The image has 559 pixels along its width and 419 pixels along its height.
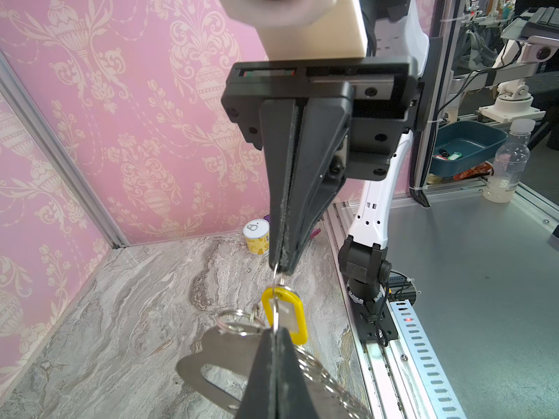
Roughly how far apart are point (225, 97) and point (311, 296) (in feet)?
1.596

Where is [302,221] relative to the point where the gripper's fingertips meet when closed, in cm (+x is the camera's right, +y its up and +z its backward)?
(1.3, 4.4, -1.8)

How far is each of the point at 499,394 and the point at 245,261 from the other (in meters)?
0.530

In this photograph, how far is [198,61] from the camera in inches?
21.74

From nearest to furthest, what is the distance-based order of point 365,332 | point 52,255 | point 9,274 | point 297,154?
1. point 297,154
2. point 365,332
3. point 9,274
4. point 52,255

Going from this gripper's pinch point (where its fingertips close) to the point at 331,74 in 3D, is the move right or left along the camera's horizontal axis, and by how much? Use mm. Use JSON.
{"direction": "right", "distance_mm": 29}

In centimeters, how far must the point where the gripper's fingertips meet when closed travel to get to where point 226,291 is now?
53.1

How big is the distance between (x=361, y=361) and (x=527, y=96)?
1.168 metres

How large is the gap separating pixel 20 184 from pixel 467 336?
1020mm

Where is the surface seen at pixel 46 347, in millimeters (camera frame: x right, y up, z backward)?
(-548, -304, -550)

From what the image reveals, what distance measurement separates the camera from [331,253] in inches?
24.62

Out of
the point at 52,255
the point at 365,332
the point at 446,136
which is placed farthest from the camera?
the point at 446,136

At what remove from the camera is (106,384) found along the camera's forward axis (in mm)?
465

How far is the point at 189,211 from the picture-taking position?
0.793 meters

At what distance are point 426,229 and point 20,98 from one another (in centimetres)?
107.1

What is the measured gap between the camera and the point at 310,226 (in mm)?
133

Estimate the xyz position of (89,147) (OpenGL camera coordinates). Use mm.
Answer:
(-541, 166, -661)

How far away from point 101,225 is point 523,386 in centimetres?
107.1

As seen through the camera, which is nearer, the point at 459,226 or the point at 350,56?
the point at 350,56

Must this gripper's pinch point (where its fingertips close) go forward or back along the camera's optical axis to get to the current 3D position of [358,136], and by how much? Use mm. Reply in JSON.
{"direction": "forward", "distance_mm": 46}

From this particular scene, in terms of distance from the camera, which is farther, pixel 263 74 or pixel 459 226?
pixel 459 226

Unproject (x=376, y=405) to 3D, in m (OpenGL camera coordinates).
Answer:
(0.153, -0.291, -0.380)

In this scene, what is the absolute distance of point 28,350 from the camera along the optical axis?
1.806ft

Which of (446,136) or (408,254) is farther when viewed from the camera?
(446,136)

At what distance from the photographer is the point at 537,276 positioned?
489 millimetres

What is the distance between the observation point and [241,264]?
64.9 cm

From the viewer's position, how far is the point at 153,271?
681mm
